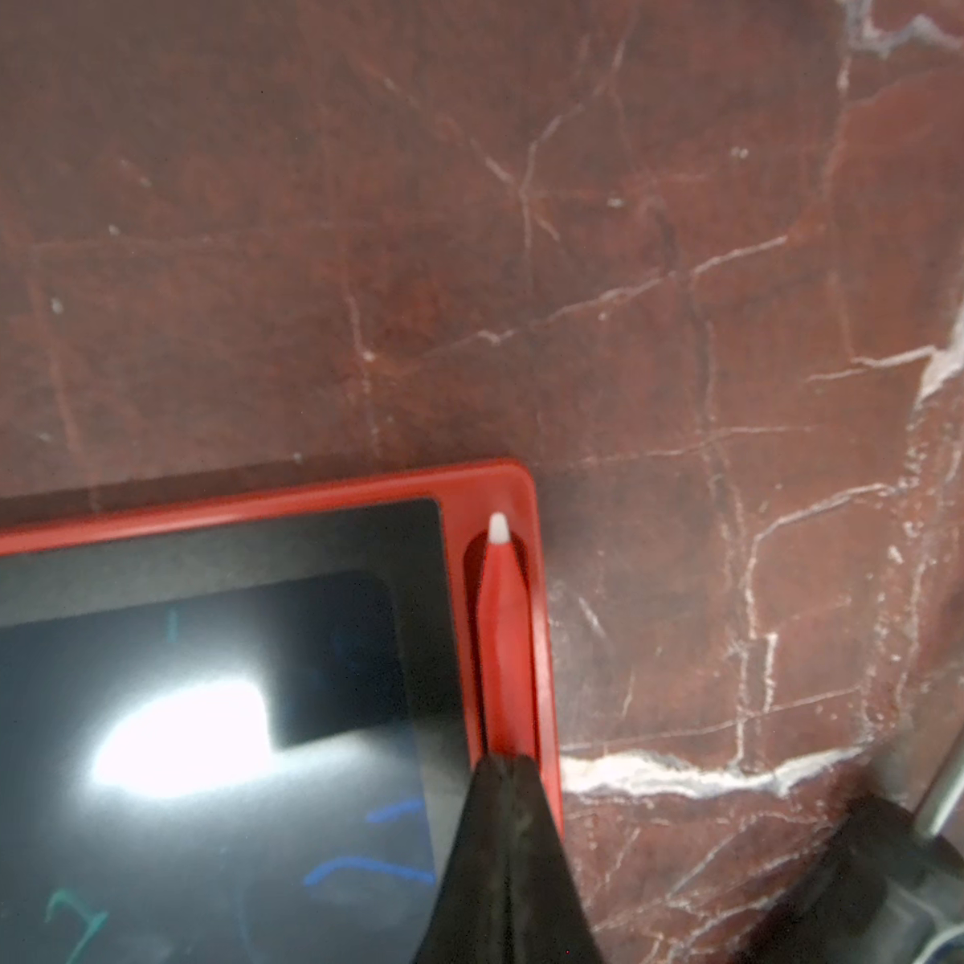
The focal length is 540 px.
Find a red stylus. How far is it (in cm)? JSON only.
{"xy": [507, 657], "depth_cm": 8.8}
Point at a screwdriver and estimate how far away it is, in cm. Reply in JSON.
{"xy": [876, 908], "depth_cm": 11.4}
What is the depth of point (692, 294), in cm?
8.5
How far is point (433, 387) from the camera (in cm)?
8.2
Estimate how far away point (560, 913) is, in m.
0.062
